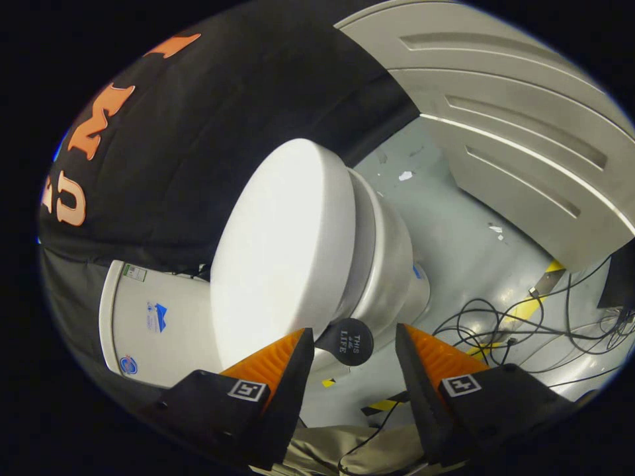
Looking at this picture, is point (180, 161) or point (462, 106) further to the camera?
point (180, 161)

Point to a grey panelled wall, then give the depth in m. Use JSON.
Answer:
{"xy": [519, 145], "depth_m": 0.156}

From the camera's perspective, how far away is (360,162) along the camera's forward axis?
2.952ft

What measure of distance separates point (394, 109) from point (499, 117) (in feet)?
2.75

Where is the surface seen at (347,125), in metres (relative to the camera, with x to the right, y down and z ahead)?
(0.110, -0.571, 0.828)

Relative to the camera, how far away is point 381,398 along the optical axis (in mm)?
468

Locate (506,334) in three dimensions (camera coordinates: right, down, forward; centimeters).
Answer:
(45.8, 27.9, 32.9)

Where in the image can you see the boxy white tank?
(156, 324)

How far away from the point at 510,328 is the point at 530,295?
0.12m

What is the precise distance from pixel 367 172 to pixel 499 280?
0.69 metres

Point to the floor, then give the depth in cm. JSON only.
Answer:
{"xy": [453, 238], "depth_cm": 54.5}

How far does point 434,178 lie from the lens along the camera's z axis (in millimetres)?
639

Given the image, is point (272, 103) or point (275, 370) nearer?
point (275, 370)

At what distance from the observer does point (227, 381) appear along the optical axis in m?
0.07

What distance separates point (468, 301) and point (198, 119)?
1.12 meters

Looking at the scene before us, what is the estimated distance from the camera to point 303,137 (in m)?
0.83

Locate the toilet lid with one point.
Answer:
(281, 251)

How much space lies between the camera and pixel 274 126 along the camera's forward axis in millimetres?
743

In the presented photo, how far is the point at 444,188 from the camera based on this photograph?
0.60 metres

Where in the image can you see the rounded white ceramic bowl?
(387, 265)

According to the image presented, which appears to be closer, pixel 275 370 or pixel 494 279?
pixel 275 370

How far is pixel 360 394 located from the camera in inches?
20.45
